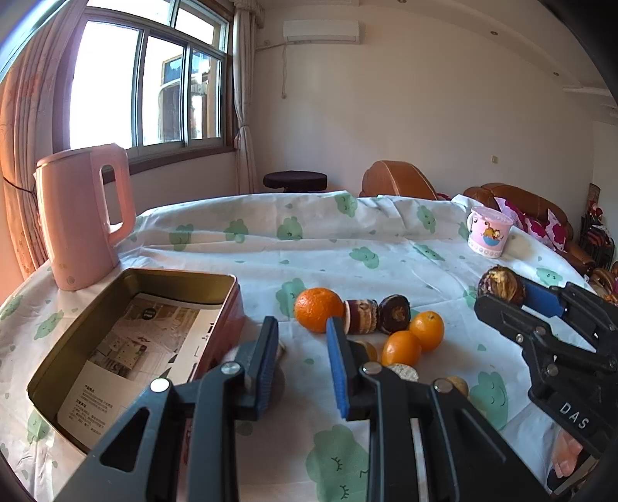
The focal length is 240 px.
Along the viewing direction, how far away is the point at (455,289)? (Unit: m) No need to be exact. 0.28m or so.
In this picture, how far from the camera is the point at (370,213)? (Unit: m) No need to be exact. 0.42m.
please estimate depth for the point at (187,211)
(Unit: m) No need to be exact. Close to 0.39m.
What's the extra depth of the point at (201,186) beyond the point at (318,385)? (Unit: m) No need to be exact. It's 1.55m farther away.
Assess if the point at (315,375) is at a larger distance from the camera than the point at (318,429). Return a boolean. True
I'm wondering how far the point at (318,429) is from the point at (201,186). (Unit: m) No need to be exact. Looks like 1.93m.
Straight-line distance, the point at (370,213) to the point at (187,211)? (Unit: m) No need to be exact. I get 0.34m.
